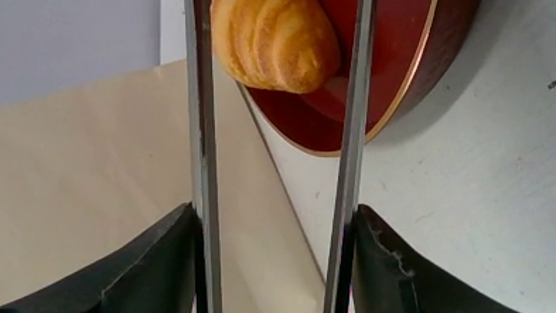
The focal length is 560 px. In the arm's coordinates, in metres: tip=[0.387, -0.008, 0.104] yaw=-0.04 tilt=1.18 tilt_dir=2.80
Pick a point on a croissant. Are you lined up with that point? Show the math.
Croissant: at (272, 31)
Going straight down, the gripper lands at: (532, 144)
Error right in the picture ≈ -0.138 m
Error up in the picture ≈ -0.008 m, ignoring height (the point only appears above the landing spot because of the viewpoint)
Picture right, in the arm's axes = (cos(yaw), sin(yaw)) = (cos(-0.04), sin(-0.04)) = (0.999, -0.040)
Picture up, in the arm's axes = (-sin(yaw), cos(yaw)) = (0.040, 0.999)
Move = error right × picture right + error up × picture up = -0.138 × (0.999, -0.040) + (-0.008) × (0.040, 0.999) = (-0.138, -0.002) m
New position = tip + move = (0.387, -0.008) + (-0.138, -0.002) = (0.249, -0.010) m
Length of the move = √((-0.138)² + (-0.002)²) = 0.138 m
Lined up (within 0.02 m)? 0.138 ≥ 0.02, so no
